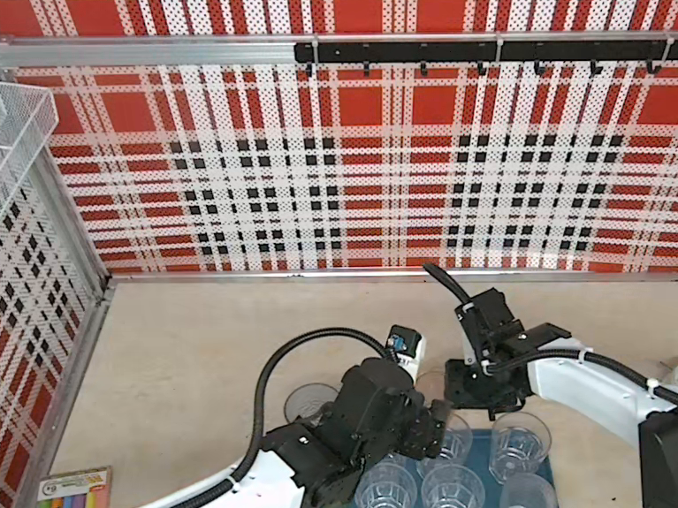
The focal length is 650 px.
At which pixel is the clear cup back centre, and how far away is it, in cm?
(450, 498), 92.9 cm
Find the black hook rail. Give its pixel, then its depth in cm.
(422, 53), 89.3 cm
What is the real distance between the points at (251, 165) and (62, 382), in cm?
50.8
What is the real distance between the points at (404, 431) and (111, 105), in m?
0.692
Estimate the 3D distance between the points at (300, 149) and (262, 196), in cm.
12.5
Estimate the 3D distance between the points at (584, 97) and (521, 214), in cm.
25.1
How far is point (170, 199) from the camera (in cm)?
114.6
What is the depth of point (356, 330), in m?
0.725
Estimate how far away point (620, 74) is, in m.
0.970
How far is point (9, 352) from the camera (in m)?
0.995
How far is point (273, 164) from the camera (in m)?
1.096
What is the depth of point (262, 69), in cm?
95.9
